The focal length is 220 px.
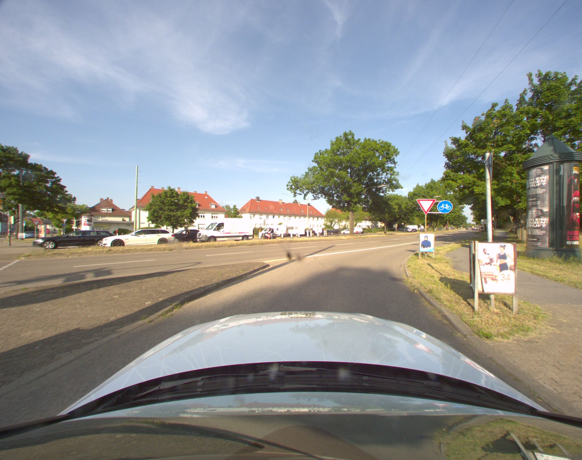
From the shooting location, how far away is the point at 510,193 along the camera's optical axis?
15273 mm

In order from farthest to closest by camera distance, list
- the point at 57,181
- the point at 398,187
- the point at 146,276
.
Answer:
the point at 57,181 > the point at 398,187 > the point at 146,276

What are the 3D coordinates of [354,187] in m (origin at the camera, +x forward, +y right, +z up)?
(28.01, 7.68, 5.20)

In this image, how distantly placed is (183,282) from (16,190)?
45.7 meters

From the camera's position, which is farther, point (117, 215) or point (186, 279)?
point (117, 215)

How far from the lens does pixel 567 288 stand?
17.6 ft

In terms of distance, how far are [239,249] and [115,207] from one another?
72962mm

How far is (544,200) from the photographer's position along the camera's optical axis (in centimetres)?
918

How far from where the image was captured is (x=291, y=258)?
11.1 meters

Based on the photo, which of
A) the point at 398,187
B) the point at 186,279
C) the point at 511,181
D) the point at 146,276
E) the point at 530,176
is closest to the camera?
the point at 186,279

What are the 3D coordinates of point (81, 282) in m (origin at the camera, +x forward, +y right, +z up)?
(5.94, -5.83, -1.45)

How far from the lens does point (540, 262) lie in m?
8.46

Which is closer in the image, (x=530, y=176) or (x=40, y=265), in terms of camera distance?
(x=40, y=265)

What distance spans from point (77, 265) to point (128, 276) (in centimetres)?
394

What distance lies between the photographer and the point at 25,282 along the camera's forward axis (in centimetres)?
640

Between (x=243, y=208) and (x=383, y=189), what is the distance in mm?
47196

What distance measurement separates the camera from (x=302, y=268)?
8592 mm

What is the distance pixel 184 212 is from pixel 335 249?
33552 mm

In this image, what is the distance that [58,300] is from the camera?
4.48 m

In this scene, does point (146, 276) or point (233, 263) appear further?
point (233, 263)

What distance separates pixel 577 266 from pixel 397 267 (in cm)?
552

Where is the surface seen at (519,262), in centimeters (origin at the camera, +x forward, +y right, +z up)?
(876, 903, -135)

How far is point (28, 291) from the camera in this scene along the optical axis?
199 inches
